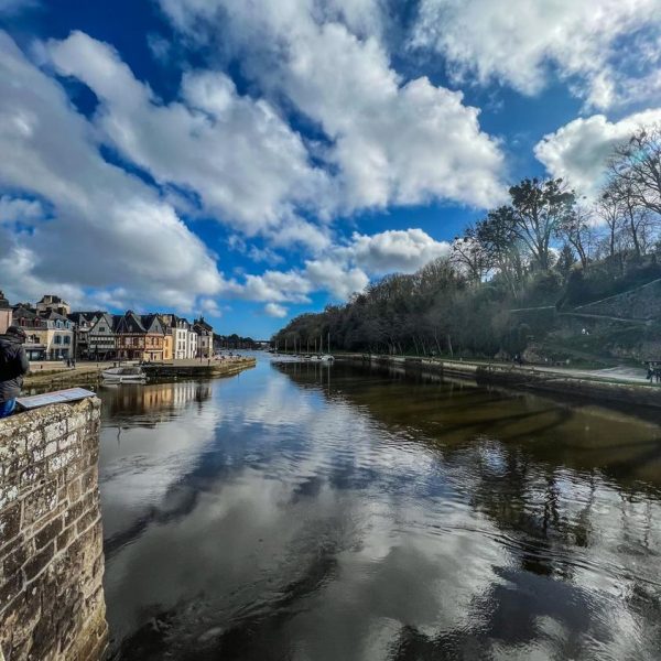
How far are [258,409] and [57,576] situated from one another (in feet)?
62.4

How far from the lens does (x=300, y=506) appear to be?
8555mm

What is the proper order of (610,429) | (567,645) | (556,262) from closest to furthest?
1. (567,645)
2. (610,429)
3. (556,262)

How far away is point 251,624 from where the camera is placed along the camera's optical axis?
486 centimetres

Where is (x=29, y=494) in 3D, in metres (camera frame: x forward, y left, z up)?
(3.21, 2.40, -1.30)

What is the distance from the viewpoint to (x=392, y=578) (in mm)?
5852

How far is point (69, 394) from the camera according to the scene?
4.31 meters

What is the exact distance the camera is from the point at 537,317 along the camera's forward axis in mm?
46906

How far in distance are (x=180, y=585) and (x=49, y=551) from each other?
274cm

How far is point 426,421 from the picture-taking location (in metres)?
18.3

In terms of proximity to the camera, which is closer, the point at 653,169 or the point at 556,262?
the point at 653,169

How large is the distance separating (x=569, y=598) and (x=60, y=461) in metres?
6.37

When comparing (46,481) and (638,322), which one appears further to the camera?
(638,322)

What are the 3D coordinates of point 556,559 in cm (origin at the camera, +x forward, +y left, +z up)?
(638, -359, -363)

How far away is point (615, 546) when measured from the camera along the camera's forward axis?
6.75 metres

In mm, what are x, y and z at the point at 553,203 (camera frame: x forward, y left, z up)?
(44500, -24677, 14075)

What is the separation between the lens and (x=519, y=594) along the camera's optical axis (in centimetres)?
546

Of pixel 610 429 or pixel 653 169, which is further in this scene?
pixel 653 169

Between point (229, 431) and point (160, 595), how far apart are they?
36.6 ft

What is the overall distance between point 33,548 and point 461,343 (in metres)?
61.6

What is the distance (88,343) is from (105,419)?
58.9m

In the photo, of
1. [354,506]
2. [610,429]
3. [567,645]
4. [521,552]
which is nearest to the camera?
[567,645]

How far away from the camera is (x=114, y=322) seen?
71375 millimetres
